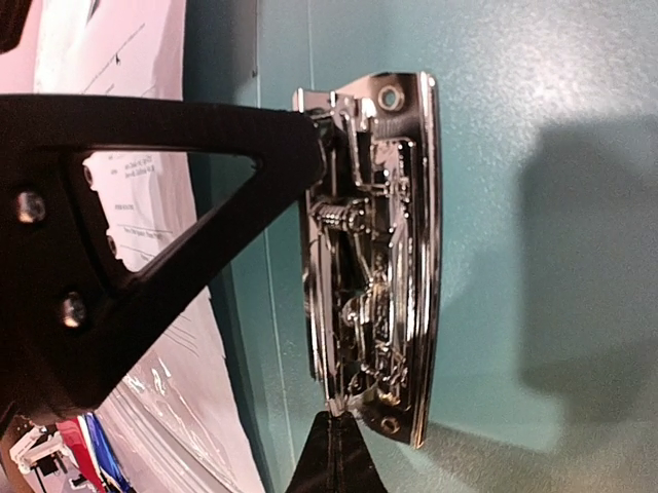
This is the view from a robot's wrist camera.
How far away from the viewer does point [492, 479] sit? about 7.6 centimeters
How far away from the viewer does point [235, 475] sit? about 16.8 centimeters
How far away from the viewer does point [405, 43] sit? about 6.8 centimeters
